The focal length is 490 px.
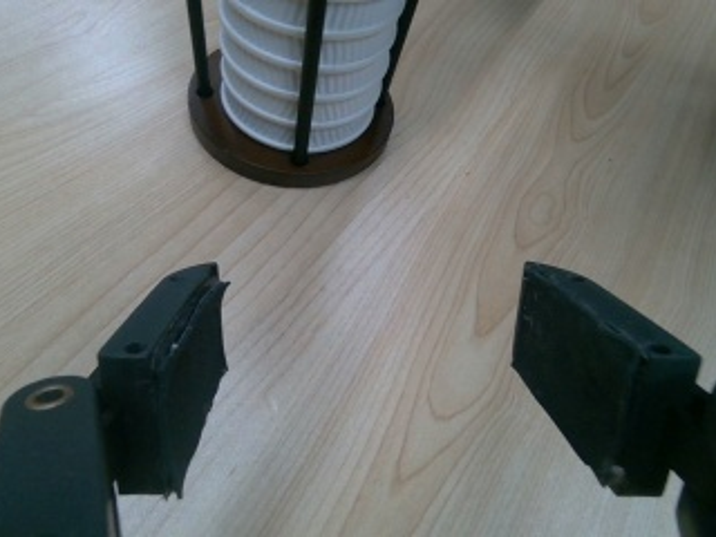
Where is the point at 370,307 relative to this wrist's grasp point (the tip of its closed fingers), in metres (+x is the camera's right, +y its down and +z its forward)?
(0.005, 0.009, 0.094)

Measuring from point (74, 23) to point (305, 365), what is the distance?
0.243 metres

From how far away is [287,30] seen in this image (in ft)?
0.587

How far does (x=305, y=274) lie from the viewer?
209 mm

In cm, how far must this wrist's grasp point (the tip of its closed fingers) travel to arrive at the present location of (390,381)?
8.7

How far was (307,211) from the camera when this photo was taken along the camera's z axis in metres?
0.228

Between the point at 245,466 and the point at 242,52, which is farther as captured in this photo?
the point at 242,52

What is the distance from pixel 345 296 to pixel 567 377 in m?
0.130

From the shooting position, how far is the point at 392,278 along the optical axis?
21.8 cm

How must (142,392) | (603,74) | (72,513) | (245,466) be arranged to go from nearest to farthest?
(72,513)
(142,392)
(245,466)
(603,74)

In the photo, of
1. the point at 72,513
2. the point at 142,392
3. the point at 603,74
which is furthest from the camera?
the point at 603,74

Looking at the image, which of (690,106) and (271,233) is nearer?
(271,233)

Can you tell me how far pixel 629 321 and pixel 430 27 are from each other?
0.311 metres

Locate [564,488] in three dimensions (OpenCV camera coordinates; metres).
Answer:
(0.075, 0.081, 0.183)

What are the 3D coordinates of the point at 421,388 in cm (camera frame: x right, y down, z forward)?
(2.5, 4.7, 19.3)

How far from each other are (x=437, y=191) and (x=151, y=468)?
0.682ft

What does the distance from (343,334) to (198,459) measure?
7.2cm

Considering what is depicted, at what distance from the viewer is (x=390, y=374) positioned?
193 millimetres

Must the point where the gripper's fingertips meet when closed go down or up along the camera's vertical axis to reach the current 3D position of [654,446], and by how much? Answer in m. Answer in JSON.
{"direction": "down", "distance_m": 0.018}

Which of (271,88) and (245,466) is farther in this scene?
(271,88)

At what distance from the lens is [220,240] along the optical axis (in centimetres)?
20.9

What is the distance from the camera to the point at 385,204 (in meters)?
0.240

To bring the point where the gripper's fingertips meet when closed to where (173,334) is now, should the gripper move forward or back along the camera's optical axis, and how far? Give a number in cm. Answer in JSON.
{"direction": "back", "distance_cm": 4.0}

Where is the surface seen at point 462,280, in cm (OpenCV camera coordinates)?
(4.7, 0.6, 22.5)

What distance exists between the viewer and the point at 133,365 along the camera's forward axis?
6.5 cm

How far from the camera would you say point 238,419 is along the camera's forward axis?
17.2 cm

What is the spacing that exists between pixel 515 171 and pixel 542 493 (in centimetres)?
16.4
